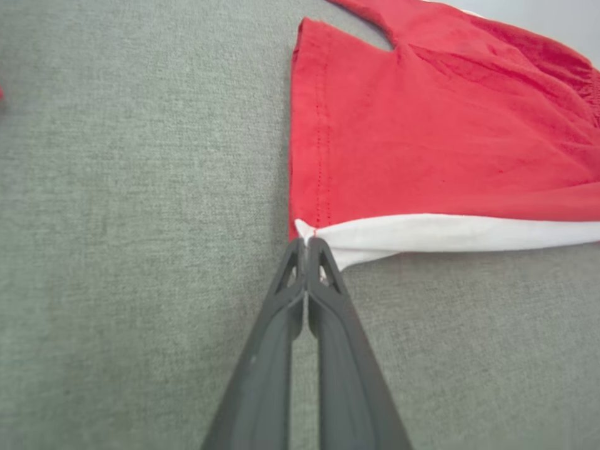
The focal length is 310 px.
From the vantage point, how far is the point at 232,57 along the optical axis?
0.156m

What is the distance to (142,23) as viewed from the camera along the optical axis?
0.150m

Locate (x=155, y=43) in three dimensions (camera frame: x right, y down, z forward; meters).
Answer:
(-0.071, -0.089, 0.145)

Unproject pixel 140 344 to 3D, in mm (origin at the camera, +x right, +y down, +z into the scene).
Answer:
(-49, 36, 93)

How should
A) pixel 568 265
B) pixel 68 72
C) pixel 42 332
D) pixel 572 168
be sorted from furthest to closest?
pixel 572 168
pixel 568 265
pixel 68 72
pixel 42 332

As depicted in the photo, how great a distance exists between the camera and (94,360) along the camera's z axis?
8.8 centimetres

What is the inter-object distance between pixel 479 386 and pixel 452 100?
16.7cm

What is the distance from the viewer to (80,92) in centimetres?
11.9

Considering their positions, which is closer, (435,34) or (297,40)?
(297,40)

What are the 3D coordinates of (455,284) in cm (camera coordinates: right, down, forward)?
(7.2, 2.7, 14.1)

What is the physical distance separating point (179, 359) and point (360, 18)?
252 millimetres

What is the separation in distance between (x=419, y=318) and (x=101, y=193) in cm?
13.1

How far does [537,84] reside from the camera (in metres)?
0.236

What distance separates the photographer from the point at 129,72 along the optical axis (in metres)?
0.131

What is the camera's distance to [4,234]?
9.1cm

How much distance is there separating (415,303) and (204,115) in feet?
0.401

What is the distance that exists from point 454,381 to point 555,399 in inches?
2.50

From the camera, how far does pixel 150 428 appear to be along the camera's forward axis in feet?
0.284

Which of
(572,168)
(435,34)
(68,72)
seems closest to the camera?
(68,72)

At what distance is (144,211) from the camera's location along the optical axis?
107mm

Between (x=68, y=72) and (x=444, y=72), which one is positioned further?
(x=444, y=72)

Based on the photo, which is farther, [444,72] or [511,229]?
[444,72]

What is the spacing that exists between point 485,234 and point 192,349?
0.446 ft
